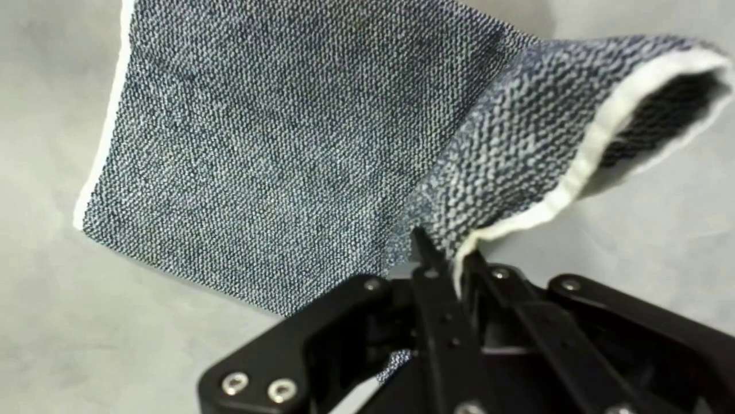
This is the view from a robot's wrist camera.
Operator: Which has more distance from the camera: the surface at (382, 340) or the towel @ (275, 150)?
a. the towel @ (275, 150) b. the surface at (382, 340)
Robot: a
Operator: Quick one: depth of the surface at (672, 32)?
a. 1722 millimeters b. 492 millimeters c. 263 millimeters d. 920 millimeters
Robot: c
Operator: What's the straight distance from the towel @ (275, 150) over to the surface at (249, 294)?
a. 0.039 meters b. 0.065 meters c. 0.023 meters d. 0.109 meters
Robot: d
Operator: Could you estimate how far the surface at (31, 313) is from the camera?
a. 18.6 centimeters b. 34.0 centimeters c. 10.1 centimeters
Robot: b
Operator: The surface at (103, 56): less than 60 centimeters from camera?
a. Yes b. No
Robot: a
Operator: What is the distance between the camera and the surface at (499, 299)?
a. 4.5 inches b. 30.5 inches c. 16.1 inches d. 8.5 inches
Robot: a
